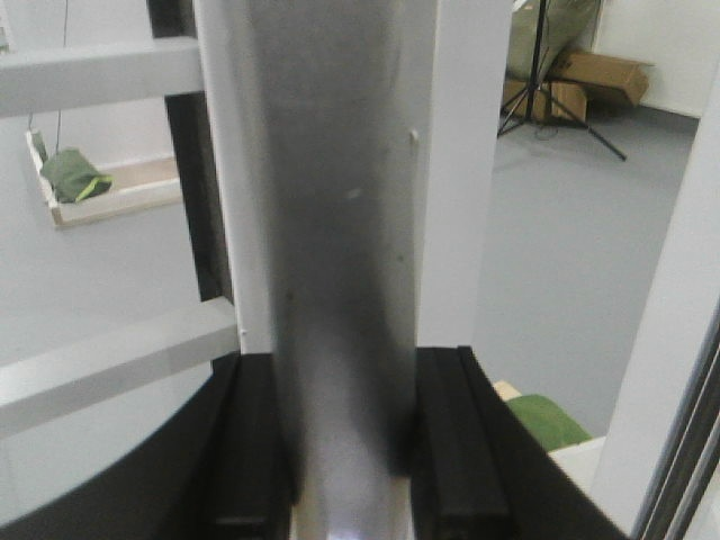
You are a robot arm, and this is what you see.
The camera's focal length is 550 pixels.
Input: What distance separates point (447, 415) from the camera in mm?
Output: about 89 millimeters
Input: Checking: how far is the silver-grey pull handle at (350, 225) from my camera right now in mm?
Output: about 85 millimeters
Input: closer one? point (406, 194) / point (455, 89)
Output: point (406, 194)
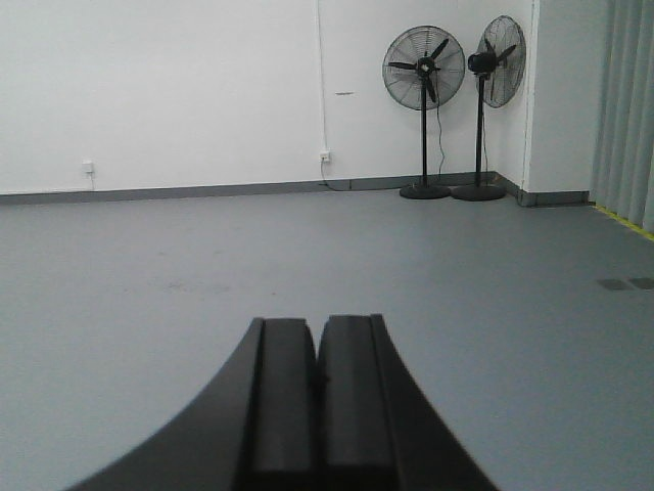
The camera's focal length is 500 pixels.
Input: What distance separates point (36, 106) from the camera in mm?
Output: about 4222 millimeters
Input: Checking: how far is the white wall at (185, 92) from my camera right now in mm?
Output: about 4069 millimeters
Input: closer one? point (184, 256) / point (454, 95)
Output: point (184, 256)
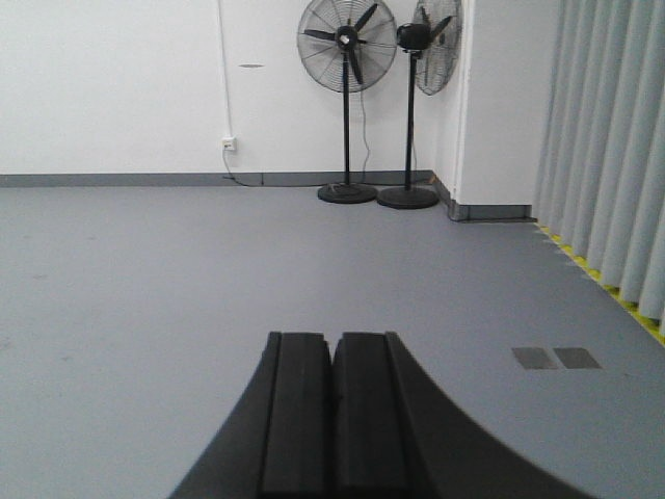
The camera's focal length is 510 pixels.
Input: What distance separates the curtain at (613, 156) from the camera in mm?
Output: about 2002 millimeters
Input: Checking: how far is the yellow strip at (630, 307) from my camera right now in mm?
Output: about 1954 millimeters
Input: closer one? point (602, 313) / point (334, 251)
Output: point (602, 313)
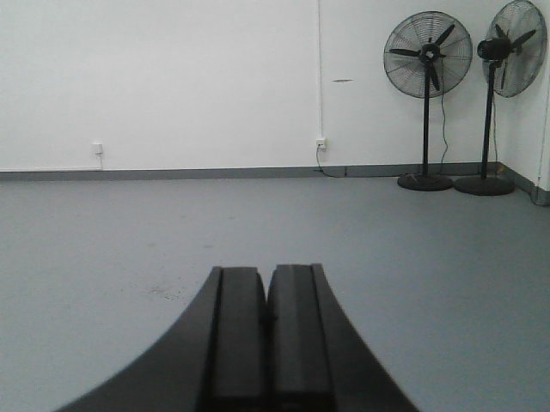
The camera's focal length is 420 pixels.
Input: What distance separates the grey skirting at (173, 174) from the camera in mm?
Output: about 3816 millimeters
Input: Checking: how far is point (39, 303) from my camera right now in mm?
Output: about 1936 millimeters
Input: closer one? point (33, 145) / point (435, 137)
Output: point (435, 137)
